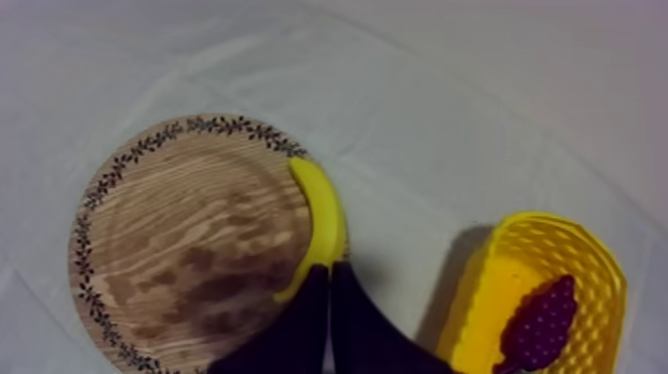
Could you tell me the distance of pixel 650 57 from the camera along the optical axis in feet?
1.711

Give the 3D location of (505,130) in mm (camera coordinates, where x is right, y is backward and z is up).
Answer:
(211, -475, 76)

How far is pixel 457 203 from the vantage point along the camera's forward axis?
1.391 feet

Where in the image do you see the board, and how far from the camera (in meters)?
(179, 239), 0.369 meters

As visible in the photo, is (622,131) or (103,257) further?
(622,131)

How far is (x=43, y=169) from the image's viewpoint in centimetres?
37.4

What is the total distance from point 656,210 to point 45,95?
0.928m

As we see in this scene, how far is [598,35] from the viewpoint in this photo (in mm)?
563

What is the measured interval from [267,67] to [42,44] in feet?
1.303

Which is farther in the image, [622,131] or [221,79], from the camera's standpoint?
[622,131]

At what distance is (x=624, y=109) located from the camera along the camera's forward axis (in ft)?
1.718

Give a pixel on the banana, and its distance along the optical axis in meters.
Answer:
[321, 221], 0.358 meters

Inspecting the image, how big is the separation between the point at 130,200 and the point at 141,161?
0.047m

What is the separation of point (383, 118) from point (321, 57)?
0.394 feet

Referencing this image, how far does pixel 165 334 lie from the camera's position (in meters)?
0.327

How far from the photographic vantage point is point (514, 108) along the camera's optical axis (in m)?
0.492

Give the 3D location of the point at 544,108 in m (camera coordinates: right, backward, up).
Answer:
(0.290, -0.502, 0.116)

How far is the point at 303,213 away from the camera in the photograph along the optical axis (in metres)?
0.392

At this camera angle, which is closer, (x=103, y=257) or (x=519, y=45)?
(x=103, y=257)
